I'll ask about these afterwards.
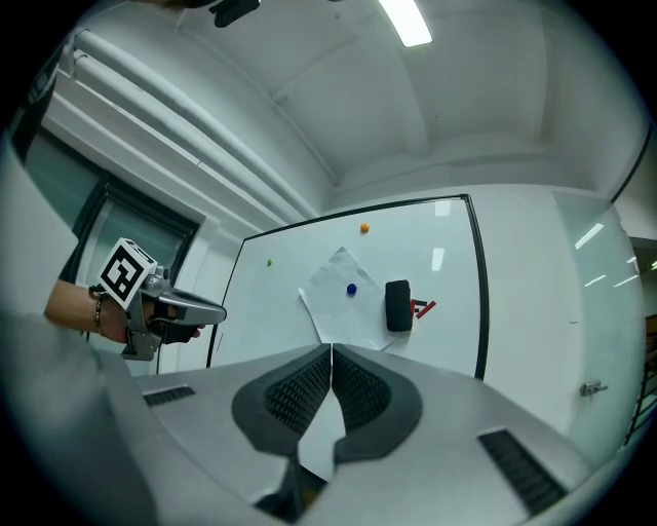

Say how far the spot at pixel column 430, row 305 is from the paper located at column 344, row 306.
22.1 cm

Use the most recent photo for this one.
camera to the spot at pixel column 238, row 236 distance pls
110.6 cm

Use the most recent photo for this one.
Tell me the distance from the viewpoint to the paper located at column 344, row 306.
42.3 cm

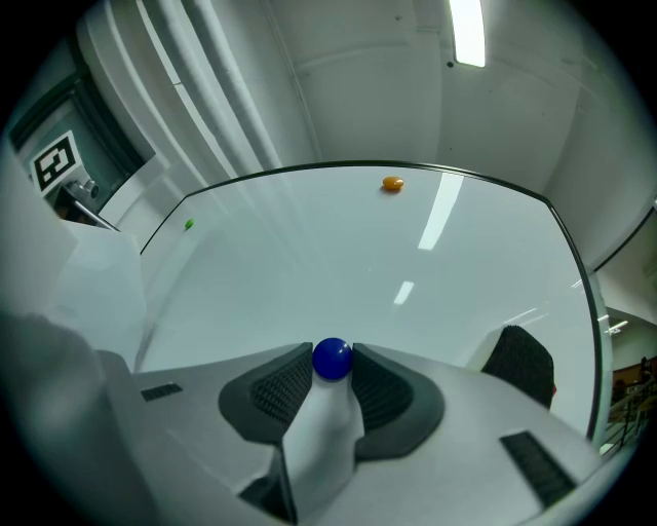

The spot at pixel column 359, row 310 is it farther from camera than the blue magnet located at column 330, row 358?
yes

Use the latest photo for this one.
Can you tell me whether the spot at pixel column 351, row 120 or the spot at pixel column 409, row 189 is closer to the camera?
the spot at pixel column 409, row 189

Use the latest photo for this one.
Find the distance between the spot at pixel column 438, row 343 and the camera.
9.5 cm

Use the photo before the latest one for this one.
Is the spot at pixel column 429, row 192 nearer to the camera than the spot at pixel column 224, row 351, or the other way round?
the spot at pixel column 224, row 351

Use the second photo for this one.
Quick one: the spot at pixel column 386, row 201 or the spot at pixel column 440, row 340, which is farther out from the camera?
the spot at pixel column 386, row 201

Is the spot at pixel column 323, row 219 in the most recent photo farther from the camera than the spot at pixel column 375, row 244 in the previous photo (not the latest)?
no

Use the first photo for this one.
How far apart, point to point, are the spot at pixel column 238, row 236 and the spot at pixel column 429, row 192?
171.7 cm

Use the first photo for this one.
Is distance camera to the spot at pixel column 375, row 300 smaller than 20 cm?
no

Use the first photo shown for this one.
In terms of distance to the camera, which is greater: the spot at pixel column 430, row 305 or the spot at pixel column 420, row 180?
the spot at pixel column 420, row 180

